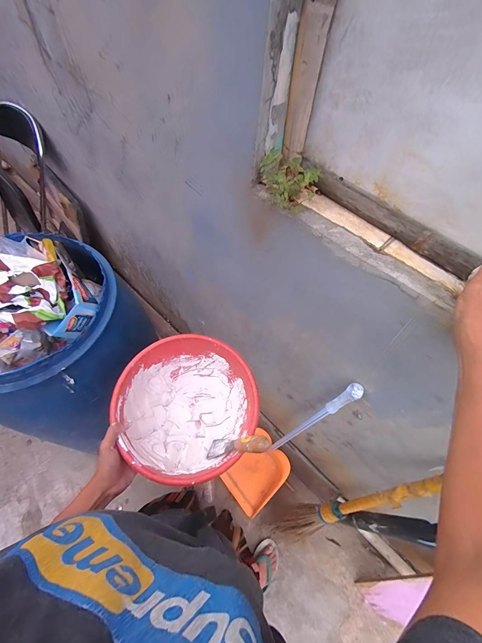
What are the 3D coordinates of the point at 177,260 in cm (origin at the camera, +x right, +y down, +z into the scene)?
(-23.6, -22.8, 102.0)

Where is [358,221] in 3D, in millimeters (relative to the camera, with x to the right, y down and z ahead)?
(206, -174, 479)

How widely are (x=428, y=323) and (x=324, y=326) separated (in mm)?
242

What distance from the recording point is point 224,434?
0.55m

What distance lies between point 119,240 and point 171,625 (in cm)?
136.8

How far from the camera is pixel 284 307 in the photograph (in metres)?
0.70

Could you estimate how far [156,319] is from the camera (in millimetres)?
1464

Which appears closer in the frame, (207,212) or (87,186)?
(207,212)

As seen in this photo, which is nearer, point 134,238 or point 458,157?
point 458,157

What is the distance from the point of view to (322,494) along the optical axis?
1141 millimetres

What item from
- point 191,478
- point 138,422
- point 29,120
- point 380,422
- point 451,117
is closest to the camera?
point 451,117

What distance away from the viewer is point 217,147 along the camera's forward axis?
60.2cm

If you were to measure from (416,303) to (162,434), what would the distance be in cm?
49.6

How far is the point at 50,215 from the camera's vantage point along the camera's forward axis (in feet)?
4.91

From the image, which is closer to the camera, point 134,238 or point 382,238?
point 382,238

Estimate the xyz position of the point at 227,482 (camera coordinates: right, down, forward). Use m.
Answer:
(-0.057, 0.682, 1.162)

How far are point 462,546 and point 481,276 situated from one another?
27.8 cm

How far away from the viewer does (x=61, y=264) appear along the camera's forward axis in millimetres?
581

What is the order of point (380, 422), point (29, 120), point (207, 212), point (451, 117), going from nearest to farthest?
point (451, 117) < point (380, 422) < point (207, 212) < point (29, 120)

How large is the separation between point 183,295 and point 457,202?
2.960ft

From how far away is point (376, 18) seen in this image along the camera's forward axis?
1.051 ft

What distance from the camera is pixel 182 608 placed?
204 mm

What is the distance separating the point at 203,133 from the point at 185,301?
637 millimetres
